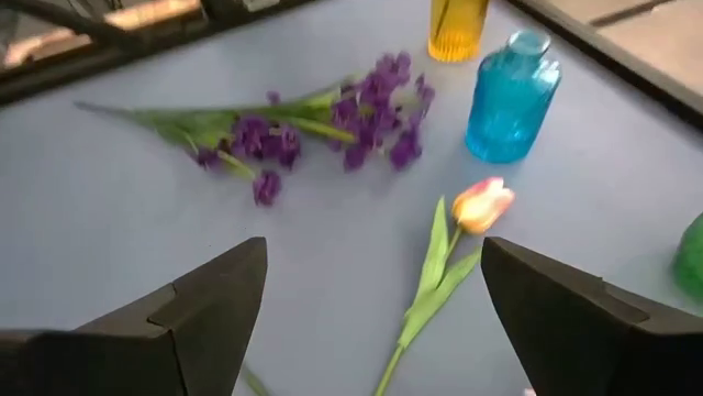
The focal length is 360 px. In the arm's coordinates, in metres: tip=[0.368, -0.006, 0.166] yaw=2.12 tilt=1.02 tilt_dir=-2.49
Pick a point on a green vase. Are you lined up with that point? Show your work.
Green vase: pixel (689, 254)
Where the gripper would land if lowered straight down: (403, 373)
Error right in the image ~ 0.199 m
Error up in the image ~ 0.063 m
Image right, in the arm's axes = (cos(yaw), sin(yaw)) = (cos(2.12), sin(2.12)) = (-0.522, 0.853)
Image up, in the arm's axes = (-sin(yaw), cos(yaw)) = (-0.853, -0.522)
Move = error right * image right + error up * image up = 0.199 * (-0.522, 0.853) + 0.063 * (-0.853, -0.522) = (-0.158, 0.137) m
Goal = tip + move = (0.368, -0.006) + (-0.158, 0.137) = (0.210, 0.131) m
Distance to move = sqrt((-0.158)**2 + 0.137**2) = 0.209 m
Lined up (within 0.02 m)? 0.209 >= 0.02, so no
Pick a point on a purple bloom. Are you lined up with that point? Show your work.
Purple bloom: pixel (267, 183)
Where the gripper would land if lowered straight down: (403, 373)
Error right in the image ~ -0.117 m
Error up in the image ~ 0.167 m
Image right, in the arm's axes = (cos(yaw), sin(yaw)) = (cos(2.12), sin(2.12)) = (-0.522, 0.853)
Image up, in the arm's axes = (-sin(yaw), cos(yaw)) = (-0.853, -0.522)
Move = error right * image right + error up * image up = -0.117 * (-0.522, 0.853) + 0.167 * (-0.853, -0.522) = (-0.081, -0.187) m
Goal = tip + move = (0.368, -0.006) + (-0.081, -0.187) = (0.287, -0.193) m
Distance to move = sqrt((-0.081)**2 + (-0.187)**2) = 0.204 m
Lined up (within 0.02 m)? 0.204 >= 0.02, so no
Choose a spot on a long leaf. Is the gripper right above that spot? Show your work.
Long leaf: pixel (428, 306)
Where the gripper would land if lowered straight down: (403, 373)
Error right in the image ~ 0.021 m
Error up in the image ~ 0.042 m
Image right, in the arm's axes = (cos(yaw), sin(yaw)) = (cos(2.12), sin(2.12)) = (-0.522, 0.853)
Image up, in the arm's axes = (-sin(yaw), cos(yaw)) = (-0.853, -0.522)
Move = error right * image right + error up * image up = 0.021 * (-0.522, 0.853) + 0.042 * (-0.853, -0.522) = (-0.047, -0.004) m
Goal = tip + move = (0.368, -0.006) + (-0.047, -0.004) = (0.321, -0.010) m
Distance to move = sqrt((-0.047)**2 + (-0.004)**2) = 0.047 m
Lined up (within 0.02 m)? 0.047 >= 0.02, so no
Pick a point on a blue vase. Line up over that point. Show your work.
Blue vase: pixel (519, 76)
Where the gripper would land if lowered straight down: (403, 373)
Error right in the image ~ 0.108 m
Error up in the image ~ 0.187 m
Image right, in the arm's axes = (cos(yaw), sin(yaw)) = (cos(2.12), sin(2.12)) = (-0.522, 0.853)
Image up, in the arm's axes = (-sin(yaw), cos(yaw)) = (-0.853, -0.522)
Move = error right * image right + error up * image up = 0.108 * (-0.522, 0.853) + 0.187 * (-0.853, -0.522) = (-0.216, -0.005) m
Goal = tip + move = (0.368, -0.006) + (-0.216, -0.005) = (0.152, -0.011) m
Distance to move = sqrt((-0.216)**2 + (-0.005)**2) = 0.216 m
Lined up already (within 0.02 m)? 0.216 >= 0.02, so no
